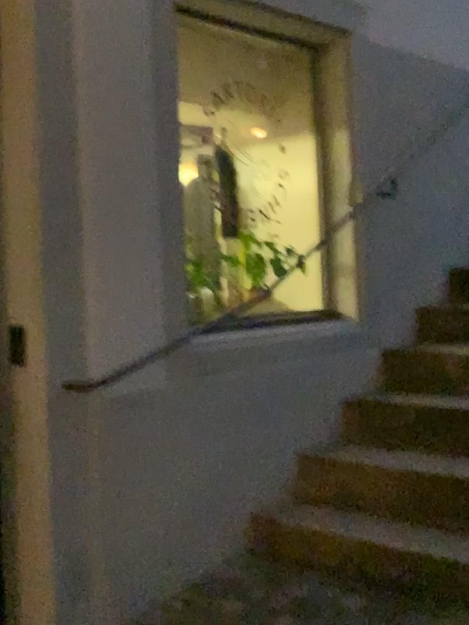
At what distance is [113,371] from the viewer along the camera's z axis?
2840 millimetres

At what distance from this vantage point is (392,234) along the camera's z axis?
412 centimetres

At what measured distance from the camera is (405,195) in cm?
420

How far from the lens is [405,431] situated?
3.64 metres

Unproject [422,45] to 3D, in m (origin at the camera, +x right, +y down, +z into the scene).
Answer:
(0.90, -1.28, 4.35)

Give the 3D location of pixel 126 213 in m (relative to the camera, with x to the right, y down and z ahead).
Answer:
(-0.34, -0.32, 2.88)

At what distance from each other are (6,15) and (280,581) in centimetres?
202

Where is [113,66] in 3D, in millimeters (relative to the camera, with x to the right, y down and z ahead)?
(-383, -777, 2845)

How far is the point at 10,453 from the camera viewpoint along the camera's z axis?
2745mm

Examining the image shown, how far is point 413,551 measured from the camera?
2.91 m

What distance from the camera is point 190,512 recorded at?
3.11m

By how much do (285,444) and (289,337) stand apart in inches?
16.1

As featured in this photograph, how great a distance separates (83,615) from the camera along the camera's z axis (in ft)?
9.10

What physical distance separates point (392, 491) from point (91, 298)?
133cm

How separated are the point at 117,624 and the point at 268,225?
73.3 inches

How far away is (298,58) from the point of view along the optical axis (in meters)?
4.10
